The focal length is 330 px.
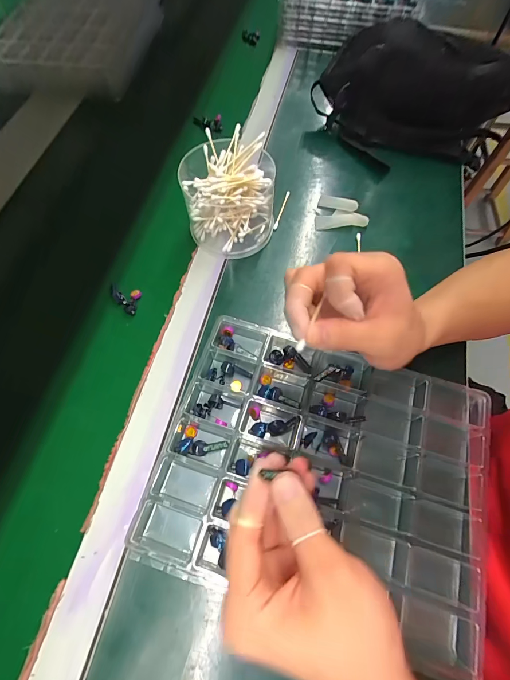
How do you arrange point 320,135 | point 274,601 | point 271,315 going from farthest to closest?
point 320,135 → point 271,315 → point 274,601

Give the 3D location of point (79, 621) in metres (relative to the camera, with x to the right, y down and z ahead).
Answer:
(-0.144, 0.230, 0.271)

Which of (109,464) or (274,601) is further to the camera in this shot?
(109,464)

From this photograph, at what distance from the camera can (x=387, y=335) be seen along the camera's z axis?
23.5 centimetres

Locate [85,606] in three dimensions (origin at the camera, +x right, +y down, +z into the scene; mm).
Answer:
(-141, 221, 275)

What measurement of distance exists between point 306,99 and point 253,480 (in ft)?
2.169

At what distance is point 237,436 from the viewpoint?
312 millimetres

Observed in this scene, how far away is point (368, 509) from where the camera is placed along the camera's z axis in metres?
0.302

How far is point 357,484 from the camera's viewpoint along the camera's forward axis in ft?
1.025

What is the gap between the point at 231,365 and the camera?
1.146ft

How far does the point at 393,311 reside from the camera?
0.779ft

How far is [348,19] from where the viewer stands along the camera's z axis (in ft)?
1.184

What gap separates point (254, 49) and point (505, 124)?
0.528 meters

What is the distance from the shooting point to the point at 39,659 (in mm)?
260

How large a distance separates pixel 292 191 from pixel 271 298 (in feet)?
0.582

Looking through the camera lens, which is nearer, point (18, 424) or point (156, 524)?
point (156, 524)

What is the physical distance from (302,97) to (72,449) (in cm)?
91.9

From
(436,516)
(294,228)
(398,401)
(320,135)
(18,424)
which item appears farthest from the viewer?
(18,424)

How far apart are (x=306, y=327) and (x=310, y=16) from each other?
0.324 metres

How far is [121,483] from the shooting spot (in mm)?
313

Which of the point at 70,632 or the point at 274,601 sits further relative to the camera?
the point at 70,632

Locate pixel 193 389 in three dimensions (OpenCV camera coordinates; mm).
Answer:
(-61, 49, 327)

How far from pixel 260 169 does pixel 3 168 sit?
61.2 cm
